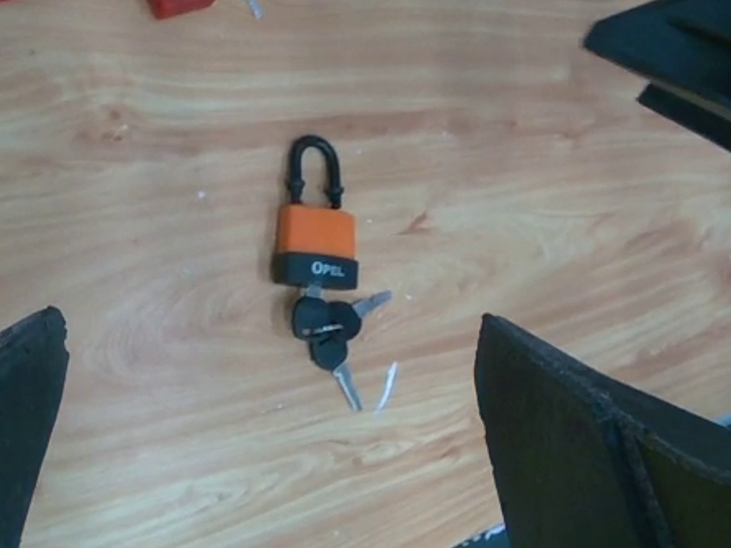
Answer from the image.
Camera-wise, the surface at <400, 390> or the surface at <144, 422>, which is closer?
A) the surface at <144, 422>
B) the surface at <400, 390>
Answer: A
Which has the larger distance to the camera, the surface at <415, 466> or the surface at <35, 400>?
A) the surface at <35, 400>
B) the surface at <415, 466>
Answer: B
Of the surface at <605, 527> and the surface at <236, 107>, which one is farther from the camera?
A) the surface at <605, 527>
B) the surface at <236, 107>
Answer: B
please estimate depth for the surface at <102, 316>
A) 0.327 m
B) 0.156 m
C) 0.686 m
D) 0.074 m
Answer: A
